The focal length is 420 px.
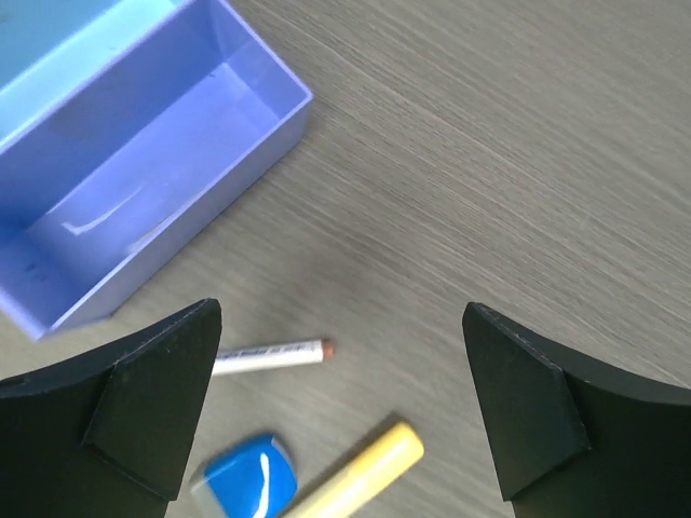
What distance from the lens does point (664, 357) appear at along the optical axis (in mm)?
293

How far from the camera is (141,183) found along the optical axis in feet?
0.85

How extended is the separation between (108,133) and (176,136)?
0.04 metres

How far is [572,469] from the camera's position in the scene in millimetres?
76

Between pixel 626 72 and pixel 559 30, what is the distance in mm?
59

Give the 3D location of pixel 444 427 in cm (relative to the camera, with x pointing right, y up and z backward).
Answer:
(6.3, -10.9, -27.1)

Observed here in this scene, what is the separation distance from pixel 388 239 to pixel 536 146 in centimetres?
12.5

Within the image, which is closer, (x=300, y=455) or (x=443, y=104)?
(x=300, y=455)

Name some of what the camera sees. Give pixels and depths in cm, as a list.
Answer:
- blue block (243,482): 23.4 cm
- white pen (270,353): 25.4 cm
- purple bin (151,173): 26.1 cm
- yellow stick (356,475): 24.7 cm

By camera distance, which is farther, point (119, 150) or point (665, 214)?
point (665, 214)

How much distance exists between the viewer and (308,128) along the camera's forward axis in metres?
0.28

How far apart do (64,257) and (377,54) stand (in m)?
0.24

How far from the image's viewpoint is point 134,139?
261 millimetres

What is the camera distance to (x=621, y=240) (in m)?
0.30

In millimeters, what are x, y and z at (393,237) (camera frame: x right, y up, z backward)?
(30, 13, -277)

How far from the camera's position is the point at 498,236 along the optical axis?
28.5 cm

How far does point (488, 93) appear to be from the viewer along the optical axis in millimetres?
292

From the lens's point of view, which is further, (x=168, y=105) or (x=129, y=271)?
(x=168, y=105)
